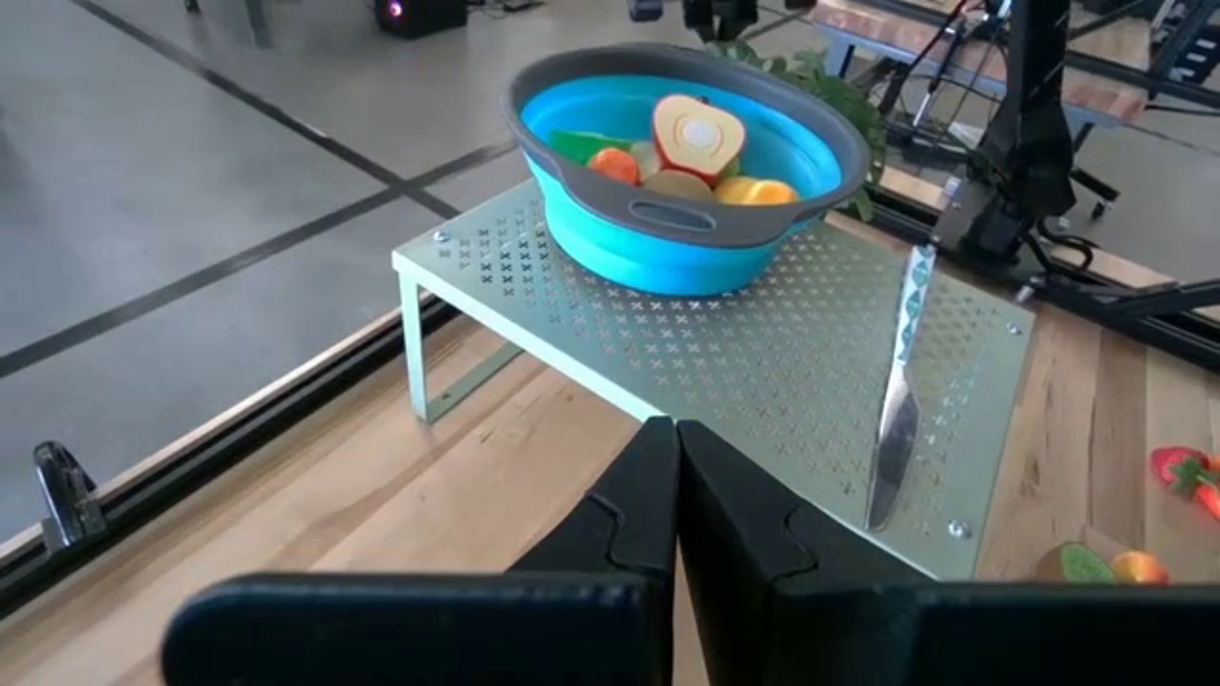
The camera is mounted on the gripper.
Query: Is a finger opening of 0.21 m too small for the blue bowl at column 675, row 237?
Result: no
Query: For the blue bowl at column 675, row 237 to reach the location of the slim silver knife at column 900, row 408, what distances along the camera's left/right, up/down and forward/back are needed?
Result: right 0.116 m; down 0.074 m; forward 0.057 m
